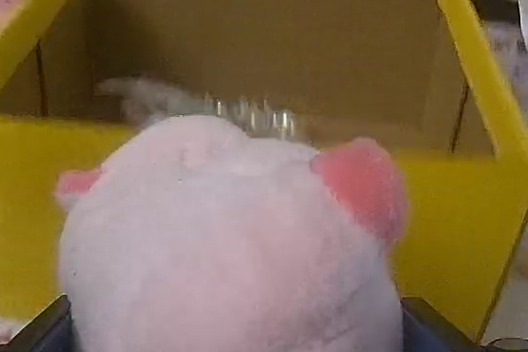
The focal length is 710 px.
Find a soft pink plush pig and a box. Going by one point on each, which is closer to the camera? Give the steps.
Soft pink plush pig: pixel (234, 318), depth: about 10.2 cm
Box: pixel (230, 31), depth: about 46.2 cm
Compare the depths: 10.2 < 46.2
Closer to the camera: soft pink plush pig
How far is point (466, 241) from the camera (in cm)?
27.4
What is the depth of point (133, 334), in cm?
10.6
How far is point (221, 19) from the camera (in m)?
0.458
